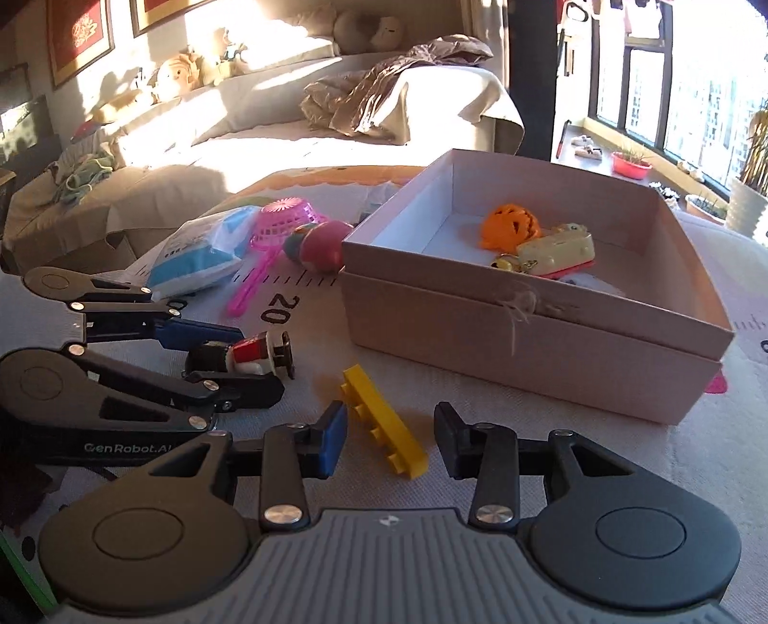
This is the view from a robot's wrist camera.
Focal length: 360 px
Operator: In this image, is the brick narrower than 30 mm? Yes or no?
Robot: yes
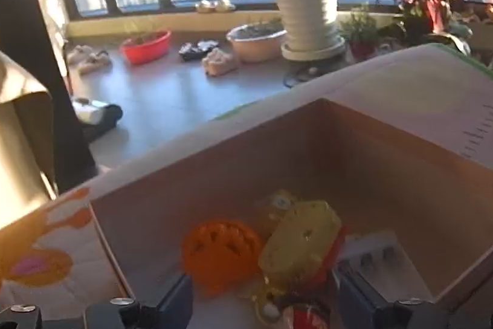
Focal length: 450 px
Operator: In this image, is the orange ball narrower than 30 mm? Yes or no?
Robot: no
